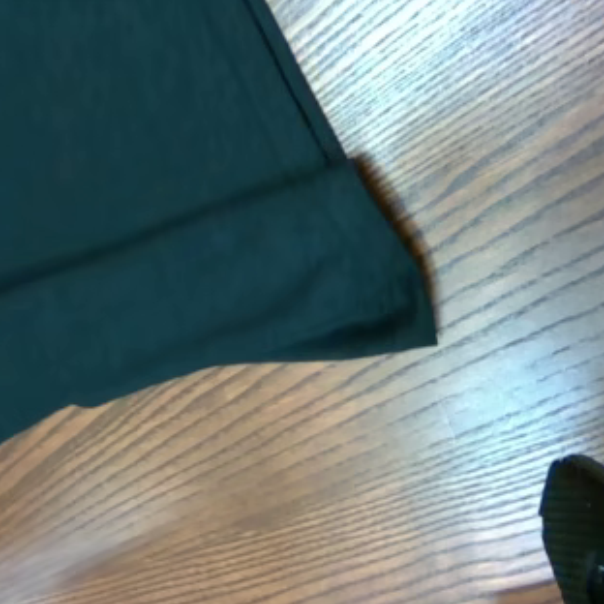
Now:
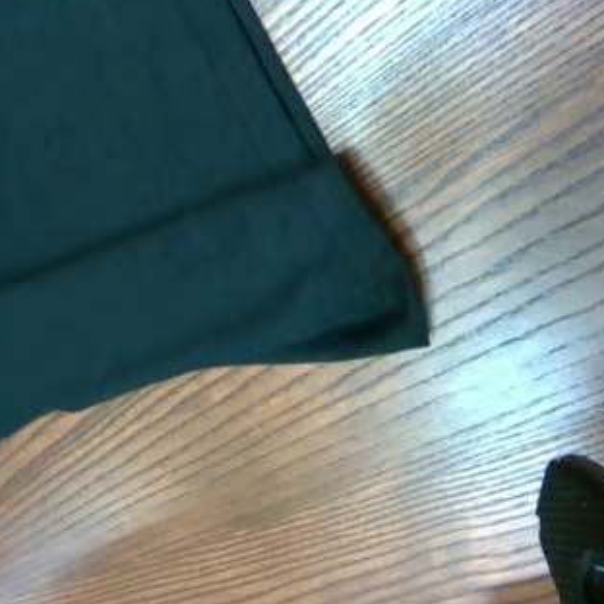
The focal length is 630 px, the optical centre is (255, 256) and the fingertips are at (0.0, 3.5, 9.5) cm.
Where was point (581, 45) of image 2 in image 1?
[582, 58]
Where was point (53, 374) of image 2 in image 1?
[69, 370]
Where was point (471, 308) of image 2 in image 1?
[478, 309]
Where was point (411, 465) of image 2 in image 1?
[418, 466]
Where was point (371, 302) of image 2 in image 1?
[382, 301]
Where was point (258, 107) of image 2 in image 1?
[278, 114]
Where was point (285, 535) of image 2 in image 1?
[292, 536]
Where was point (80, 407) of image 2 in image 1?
[96, 403]
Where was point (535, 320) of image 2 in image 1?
[539, 321]
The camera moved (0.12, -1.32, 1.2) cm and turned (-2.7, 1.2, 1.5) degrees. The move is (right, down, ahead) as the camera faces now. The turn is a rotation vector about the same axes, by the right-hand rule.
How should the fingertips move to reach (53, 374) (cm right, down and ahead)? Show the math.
Same point in image 1: (69, 370)
Lens distortion: small
Corrected for the turn = (69, 370) rotated by (2.7, -1.2, -1.5) degrees = (59, 345)
Shift in y = 345 - 374 = -29 px
Pixels from centre = 345 - 256 = 89 px
Depth = (focal length · move down - pixels from centre · move ahead) / shift = (630 · (-1.32) - 89 · 1.2) / (-29) = (-831.6 - 106.8) / (-29) = -938.4 / (-29) = 32.4 cm
Right of the camera = (x - centre x) · depth / focal length = (53 - 255) · 32.4 / 630 = -10.4 cm
Down from the camera = (y - centre y) · depth / focal length = (374 - 256) · 32.4 / 630 = 6.1 cm
Offset = (right, down, depth) - fingertips = (-10.4, 6.1, 32.4) - (0.0, 3.5, 9.5) = (-10.4, 2.6, 22.9) cm
Between the fingers? no
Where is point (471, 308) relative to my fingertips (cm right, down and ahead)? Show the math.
Same point in image 1: (478, 309)
Lens distortion: small
Corrected for the turn = (478, 309) rotated by (2.7, -1.2, -1.5) degrees = (464, 273)
Shift in y = 273 - 308 = -35 px
Pixels from centre = 273 - 256 = 17 px
Depth = (focal length · move down - pixels from centre · move ahead) / shift = (630 · (-1.32) - 17 · 1.2) / (-35) = (-831.6 - 20.4) / (-35) = -852 / (-35) = 24.3 cm
Right of the camera = (x - centre x) · depth / focal length = (471 - 255) · 24.3 / 630 = 8.3 cm
Down from the camera = (y - centre y) · depth / focal length = (308 - 256) · 24.3 / 630 = 2.0 cm
Offset = (right, down, depth) - fingertips = (8.3, 2.0, 24.3) - (0.0, 3.5, 9.5) = (8.3, -1.5, 14.8) cm
Between the fingers? no
